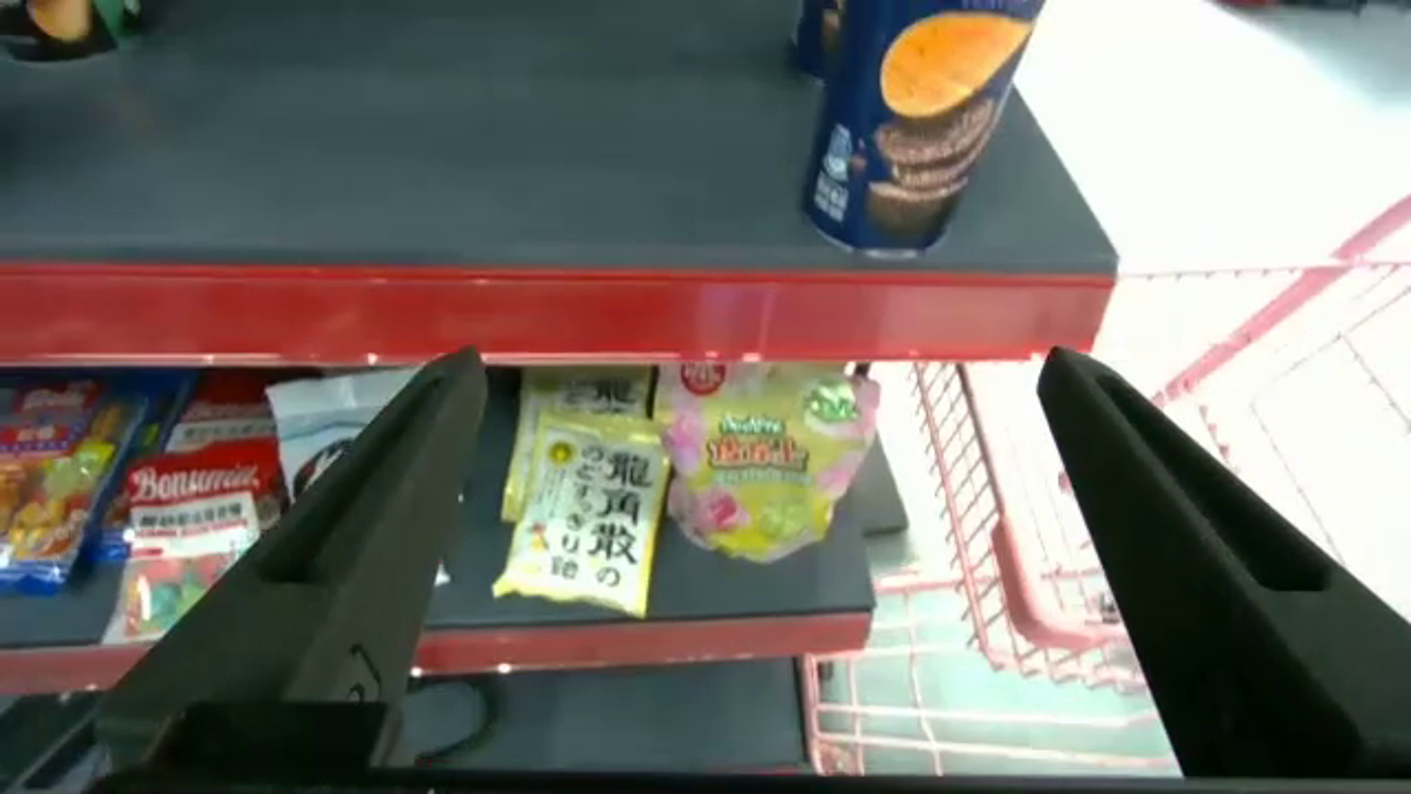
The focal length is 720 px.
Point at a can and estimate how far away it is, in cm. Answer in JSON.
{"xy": [929, 51], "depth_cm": 23.5}
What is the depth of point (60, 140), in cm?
31.0
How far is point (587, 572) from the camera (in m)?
0.653
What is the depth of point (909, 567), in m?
1.292
